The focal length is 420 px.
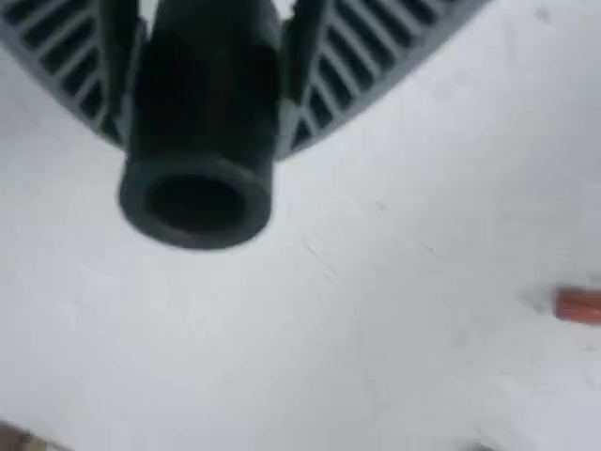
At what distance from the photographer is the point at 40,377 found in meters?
0.22
